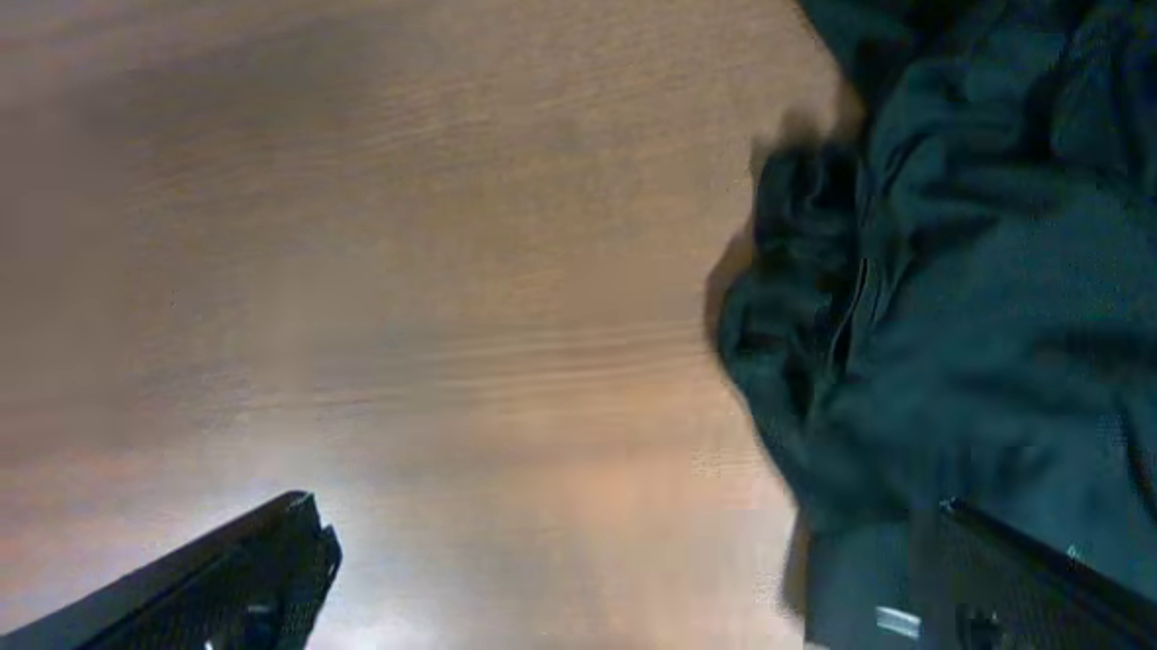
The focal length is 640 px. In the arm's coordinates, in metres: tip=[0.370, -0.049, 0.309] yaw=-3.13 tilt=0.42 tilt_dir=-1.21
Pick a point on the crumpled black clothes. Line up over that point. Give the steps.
Crumpled black clothes: at (1018, 280)
Going straight down, the gripper lands at: (697, 330)
Gap right in the image ≈ 0.174 m
Gap up in the image ≈ 0.036 m
Image right, in the arm's axes = (cos(yaw), sin(yaw)) = (cos(-3.13), sin(-3.13)) = (-1.000, -0.012)
Image up, in the arm's axes = (-sin(yaw), cos(yaw)) = (0.012, -1.000)
Move = gap right · image right + gap up · image up = 0.174 · (-1.000, -0.012) + 0.036 · (0.012, -1.000) = (-0.174, -0.038) m
Target = tip + move = (0.370, -0.049) + (-0.174, -0.038) = (0.196, -0.087) m
Distance to move = √((-0.174)² + (-0.038)²) = 0.178 m
Already lined up (within 0.02 m)? 0.178 ≥ 0.02, so no
